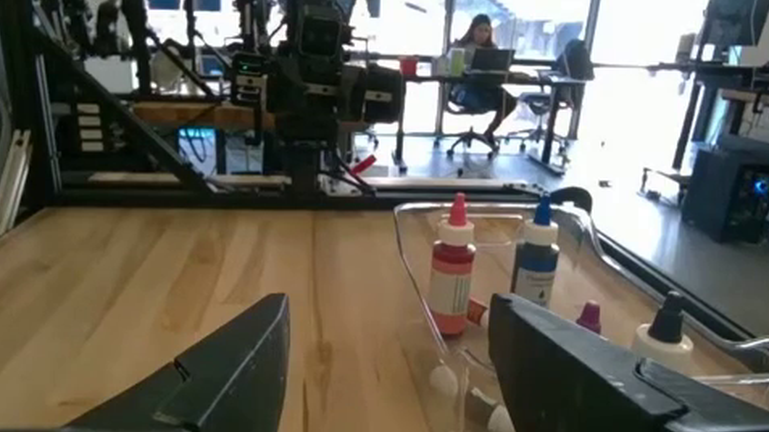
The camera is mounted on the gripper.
is the red-capped bottle at pixel (453,249) left of the jaws
Yes or no?
No
What is the lateral distance, with direction, from the gripper tips to the blue-capped bottle at pixel (536,266)? Tell me briefly.
About 5.5 inches right.
How far to go forward till I'm level with the red-capped bottle at pixel (453,249)? Tell me briefly.
11.6 inches.
Depth to the blue-capped bottle at pixel (536,266), please. Answer in a sentence.
Its depth is about 17.0 inches.
